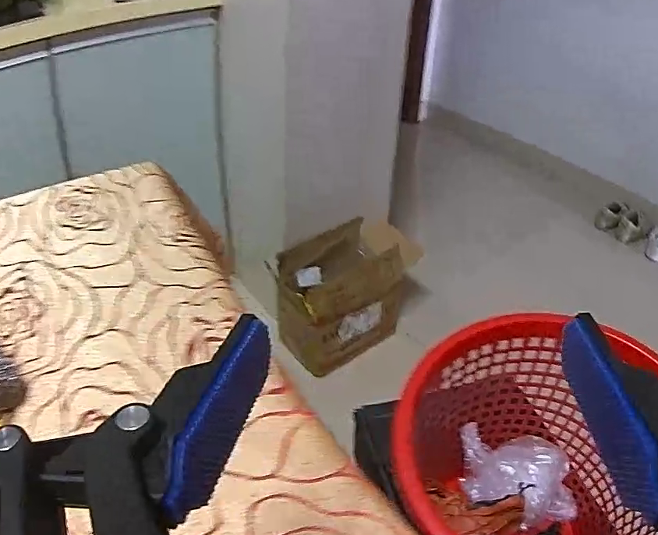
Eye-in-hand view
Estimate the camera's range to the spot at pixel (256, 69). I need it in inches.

Around 35 inches

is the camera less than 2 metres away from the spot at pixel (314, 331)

Yep

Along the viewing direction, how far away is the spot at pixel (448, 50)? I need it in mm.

Around 2145 millimetres

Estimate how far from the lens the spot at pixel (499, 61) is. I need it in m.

Around 1.94 metres

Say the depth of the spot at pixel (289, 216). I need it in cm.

Around 103 centimetres

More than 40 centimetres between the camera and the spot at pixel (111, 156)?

Yep

